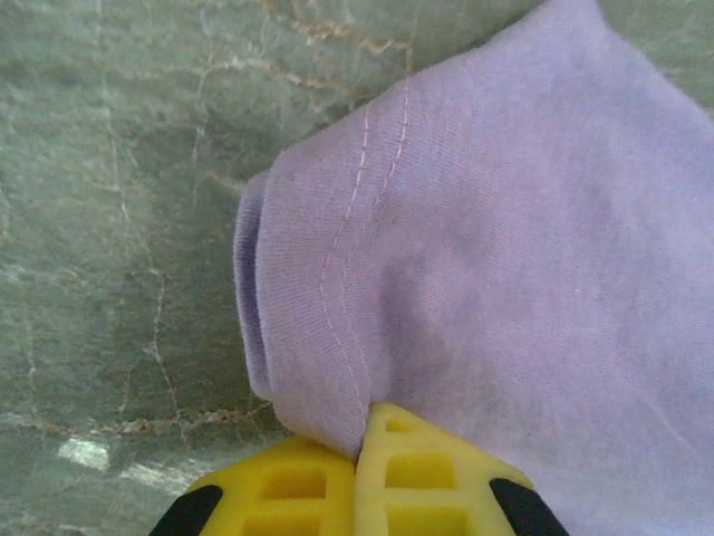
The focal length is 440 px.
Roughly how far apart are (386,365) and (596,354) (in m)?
0.06

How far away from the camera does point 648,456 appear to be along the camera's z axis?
0.12 meters

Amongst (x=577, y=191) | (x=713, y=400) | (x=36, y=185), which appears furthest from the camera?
(x=713, y=400)

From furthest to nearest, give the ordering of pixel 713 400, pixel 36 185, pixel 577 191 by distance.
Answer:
pixel 713 400 > pixel 577 191 > pixel 36 185

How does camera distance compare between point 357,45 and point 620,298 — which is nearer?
point 357,45

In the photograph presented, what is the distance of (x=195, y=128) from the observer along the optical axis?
0.08 metres

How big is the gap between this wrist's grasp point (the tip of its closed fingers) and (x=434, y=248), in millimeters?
42

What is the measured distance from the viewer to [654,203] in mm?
109

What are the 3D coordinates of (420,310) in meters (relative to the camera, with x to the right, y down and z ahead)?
(0.015, 0.009, 0.094)

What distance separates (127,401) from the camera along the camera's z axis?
0.288 ft

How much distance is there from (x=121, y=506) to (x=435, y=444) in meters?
0.07

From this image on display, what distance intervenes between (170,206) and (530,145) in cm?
7.7

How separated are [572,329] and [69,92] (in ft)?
0.39

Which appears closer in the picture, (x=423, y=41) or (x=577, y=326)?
(x=423, y=41)

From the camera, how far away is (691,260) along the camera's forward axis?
11.5 cm

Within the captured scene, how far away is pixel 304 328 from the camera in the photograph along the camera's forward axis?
0.260ft

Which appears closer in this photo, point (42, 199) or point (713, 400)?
point (42, 199)

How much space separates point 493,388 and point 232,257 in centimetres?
6.8

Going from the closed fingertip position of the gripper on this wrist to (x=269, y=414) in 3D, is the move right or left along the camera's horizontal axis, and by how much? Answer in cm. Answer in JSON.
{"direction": "left", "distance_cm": 1.9}

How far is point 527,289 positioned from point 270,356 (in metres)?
0.06

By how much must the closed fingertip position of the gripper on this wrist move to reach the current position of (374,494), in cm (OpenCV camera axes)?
(0.2, -0.4, -3.4)

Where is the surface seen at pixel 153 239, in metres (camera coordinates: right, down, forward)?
(-0.037, -0.006, 0.083)

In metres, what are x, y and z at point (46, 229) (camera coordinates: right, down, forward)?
(-0.054, -0.007, 0.077)

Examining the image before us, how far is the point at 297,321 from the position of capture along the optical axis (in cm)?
7.9

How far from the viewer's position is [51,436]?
0.09 m

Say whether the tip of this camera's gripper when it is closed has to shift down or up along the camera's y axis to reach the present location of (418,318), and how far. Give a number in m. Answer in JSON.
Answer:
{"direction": "up", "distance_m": 0.024}

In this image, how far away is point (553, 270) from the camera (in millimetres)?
105
